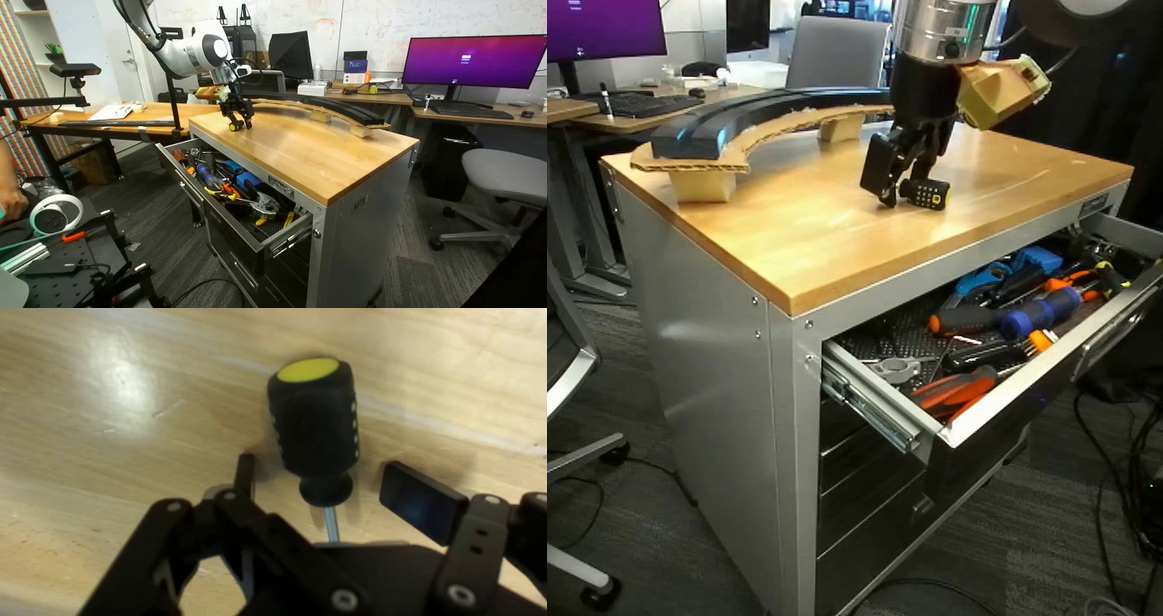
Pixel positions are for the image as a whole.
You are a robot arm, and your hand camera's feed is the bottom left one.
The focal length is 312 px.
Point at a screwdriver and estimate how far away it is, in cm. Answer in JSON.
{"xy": [313, 428], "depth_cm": 12.2}
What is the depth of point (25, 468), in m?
0.179
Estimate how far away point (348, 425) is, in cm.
12.3
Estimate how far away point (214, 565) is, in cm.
21.2
